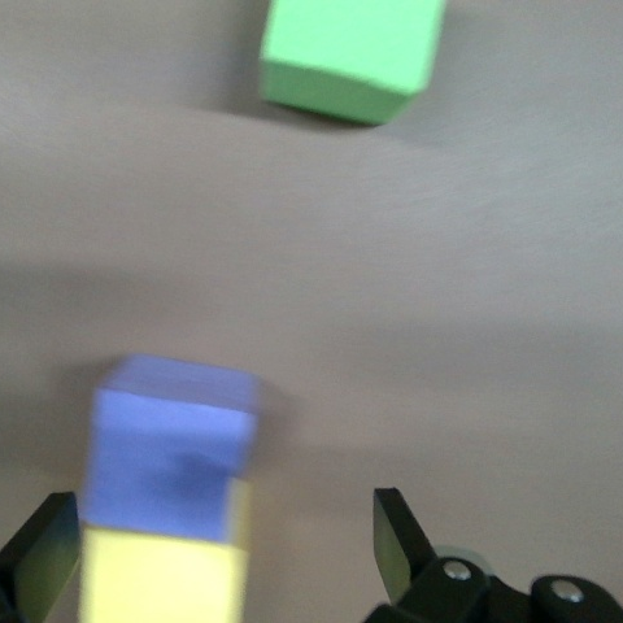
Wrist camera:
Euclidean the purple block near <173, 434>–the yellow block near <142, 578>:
0.06 m
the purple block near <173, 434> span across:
0.06 m
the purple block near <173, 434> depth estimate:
0.19 m
